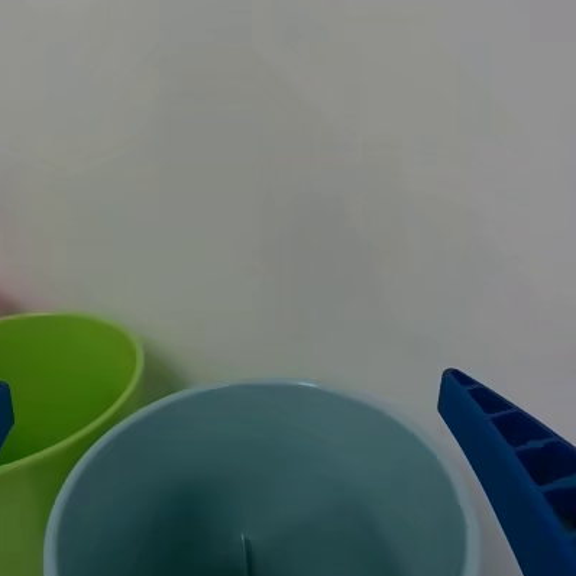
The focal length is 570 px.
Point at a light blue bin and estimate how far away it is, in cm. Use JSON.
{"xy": [256, 517], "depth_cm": 31.1}
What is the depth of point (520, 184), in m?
0.226
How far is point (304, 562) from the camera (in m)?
0.312
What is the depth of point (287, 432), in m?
0.298
